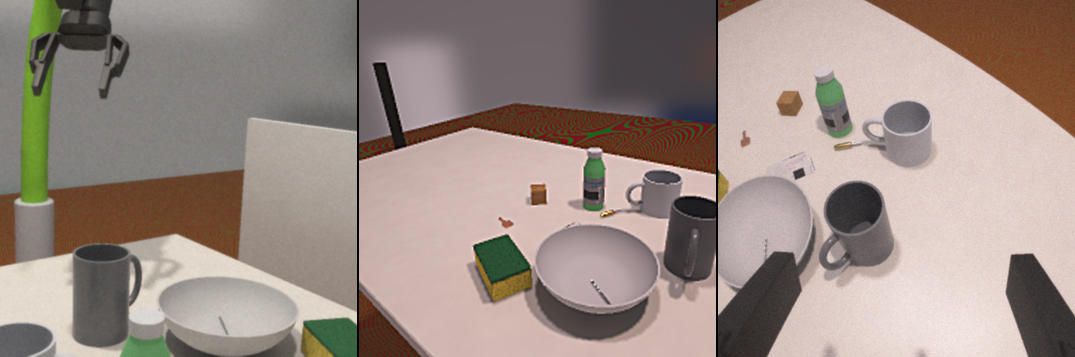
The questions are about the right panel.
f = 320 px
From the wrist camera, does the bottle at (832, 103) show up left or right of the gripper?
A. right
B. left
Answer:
B
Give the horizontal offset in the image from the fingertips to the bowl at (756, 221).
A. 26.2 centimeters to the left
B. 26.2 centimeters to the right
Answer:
A
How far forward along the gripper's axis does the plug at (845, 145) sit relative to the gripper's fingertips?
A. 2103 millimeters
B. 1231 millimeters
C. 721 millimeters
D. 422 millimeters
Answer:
D
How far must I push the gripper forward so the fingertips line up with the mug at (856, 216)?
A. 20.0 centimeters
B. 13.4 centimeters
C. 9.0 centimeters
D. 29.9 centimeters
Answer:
D
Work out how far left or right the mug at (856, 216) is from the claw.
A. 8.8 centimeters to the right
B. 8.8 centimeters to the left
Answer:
B
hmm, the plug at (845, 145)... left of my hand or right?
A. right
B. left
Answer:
B
